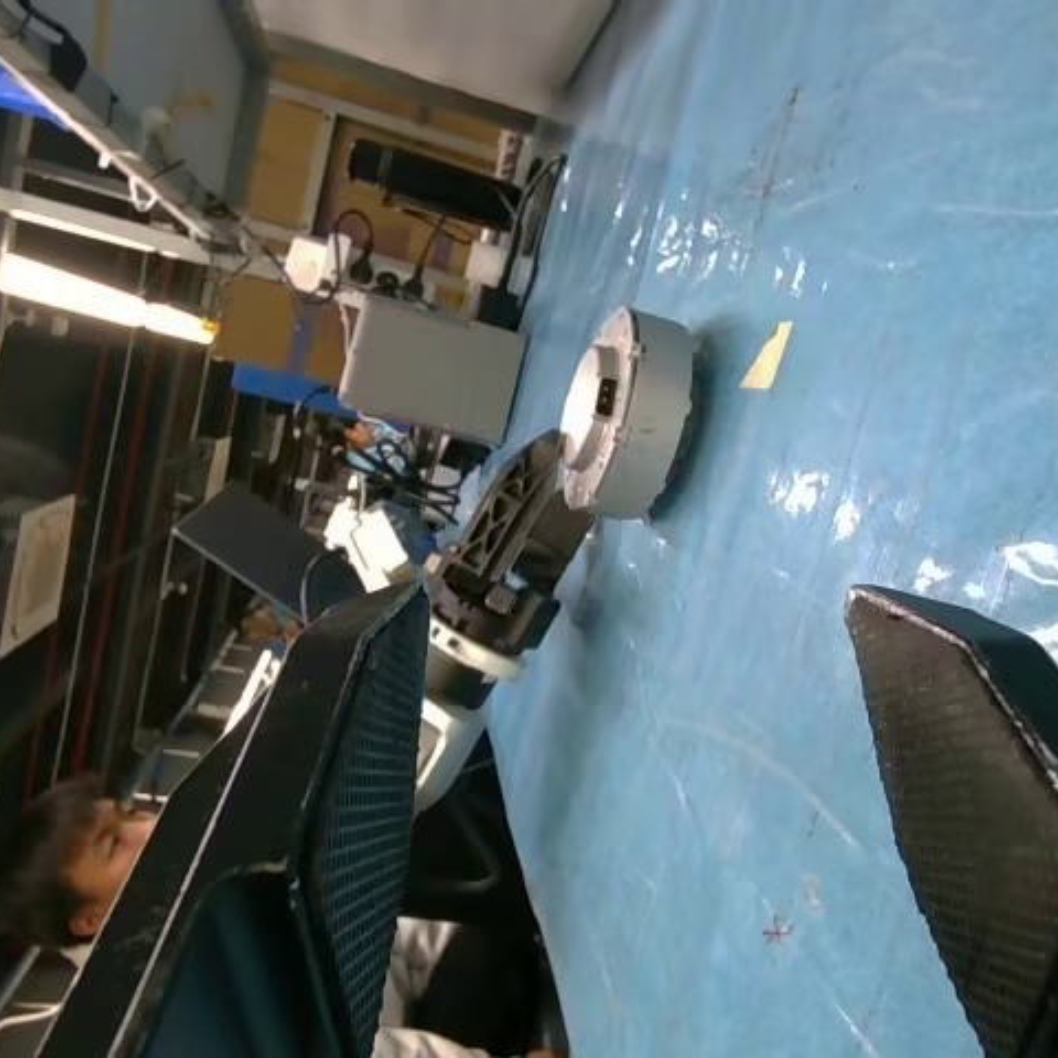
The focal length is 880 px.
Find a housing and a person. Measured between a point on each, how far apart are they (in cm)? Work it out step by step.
Housing: pixel (629, 411), depth ~ 33.2 cm
Person: pixel (69, 862), depth ~ 100.2 cm
Gap across the image ~ 71.9 cm
Depth gap = 100.2 - 33.2 = 67.0 cm
Total distance = sqrt(gap across the image**2 + depth gap**2) = sqrt(71.9**2 + 67.0**2) = 98.3 cm
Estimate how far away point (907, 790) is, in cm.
8.8
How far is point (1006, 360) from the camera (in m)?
0.189
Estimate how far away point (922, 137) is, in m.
0.240
